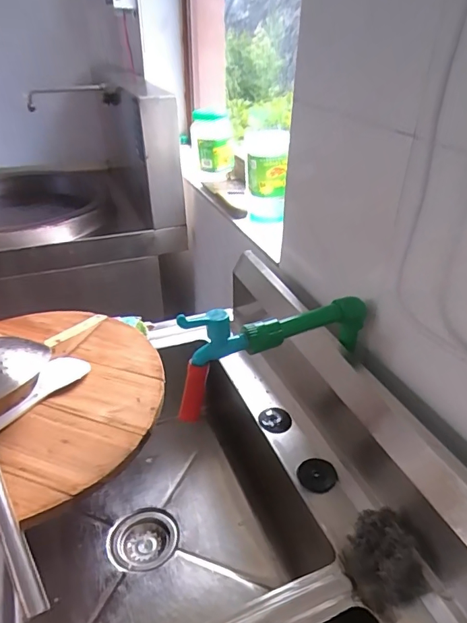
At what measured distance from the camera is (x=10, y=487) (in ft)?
1.78

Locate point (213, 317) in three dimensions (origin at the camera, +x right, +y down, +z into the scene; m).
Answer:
(-0.022, 0.007, 0.534)

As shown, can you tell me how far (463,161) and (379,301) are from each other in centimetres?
23.3

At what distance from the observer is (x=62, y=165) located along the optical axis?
2.13 metres

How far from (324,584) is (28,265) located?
1122mm

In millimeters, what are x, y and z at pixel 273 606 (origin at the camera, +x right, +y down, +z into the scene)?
(44, 322, 473)

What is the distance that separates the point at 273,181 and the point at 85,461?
74.7cm

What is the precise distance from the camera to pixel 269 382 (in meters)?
0.79

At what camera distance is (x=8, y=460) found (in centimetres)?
58.0

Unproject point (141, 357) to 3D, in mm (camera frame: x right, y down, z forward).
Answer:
(-155, 78, 772)

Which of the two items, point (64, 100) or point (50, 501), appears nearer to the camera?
point (50, 501)

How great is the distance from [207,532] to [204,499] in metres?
0.07

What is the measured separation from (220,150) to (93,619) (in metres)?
1.24

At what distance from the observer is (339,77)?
741mm

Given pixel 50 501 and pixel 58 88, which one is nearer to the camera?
pixel 50 501

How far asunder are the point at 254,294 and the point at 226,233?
49.9 centimetres

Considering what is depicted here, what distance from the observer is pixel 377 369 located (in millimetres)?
648

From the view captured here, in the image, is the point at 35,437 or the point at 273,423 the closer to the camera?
the point at 35,437

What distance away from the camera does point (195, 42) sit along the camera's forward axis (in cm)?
175.6

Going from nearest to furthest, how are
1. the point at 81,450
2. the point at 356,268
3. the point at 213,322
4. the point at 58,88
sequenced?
the point at 213,322, the point at 81,450, the point at 356,268, the point at 58,88

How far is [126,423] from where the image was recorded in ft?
2.11

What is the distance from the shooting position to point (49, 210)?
186.1 centimetres

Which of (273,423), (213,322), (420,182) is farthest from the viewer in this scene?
(273,423)
